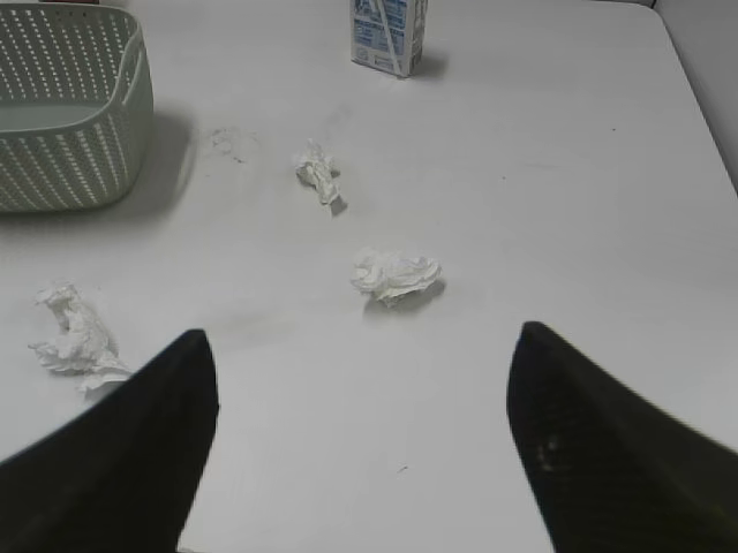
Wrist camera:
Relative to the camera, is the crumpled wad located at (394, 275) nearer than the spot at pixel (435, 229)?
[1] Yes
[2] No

1

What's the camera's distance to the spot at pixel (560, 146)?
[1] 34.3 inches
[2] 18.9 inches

2

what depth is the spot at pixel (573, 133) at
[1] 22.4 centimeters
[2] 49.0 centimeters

2

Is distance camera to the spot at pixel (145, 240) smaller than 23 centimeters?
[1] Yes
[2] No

2

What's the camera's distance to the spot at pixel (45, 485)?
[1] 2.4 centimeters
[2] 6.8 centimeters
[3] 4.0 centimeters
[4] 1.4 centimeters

2

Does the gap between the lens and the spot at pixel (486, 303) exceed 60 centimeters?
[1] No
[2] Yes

1

